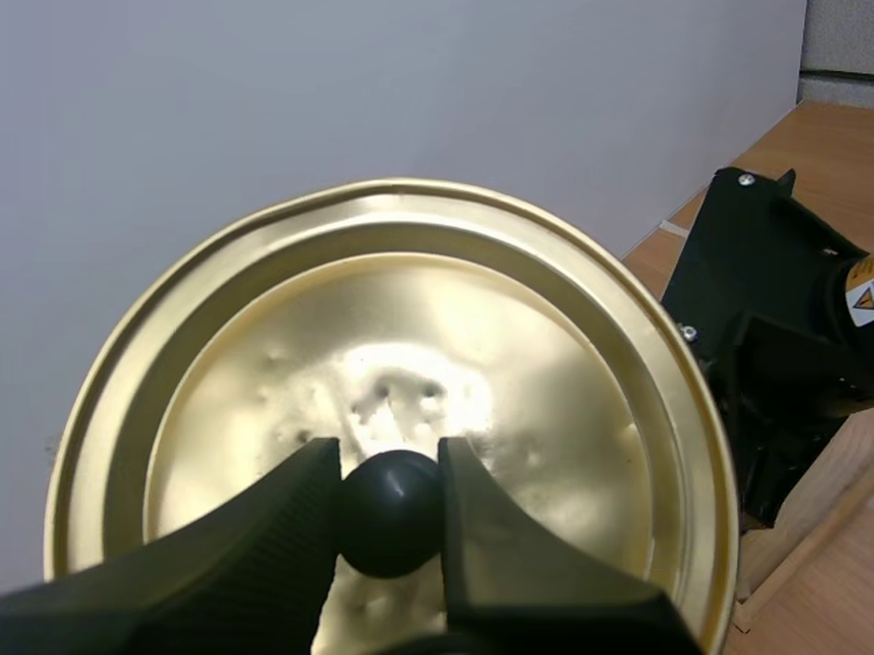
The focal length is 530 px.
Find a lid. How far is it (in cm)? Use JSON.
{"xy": [384, 314], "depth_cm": 15.2}
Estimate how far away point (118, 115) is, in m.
0.28
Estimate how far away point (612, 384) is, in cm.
14.7
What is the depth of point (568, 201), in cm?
50.9
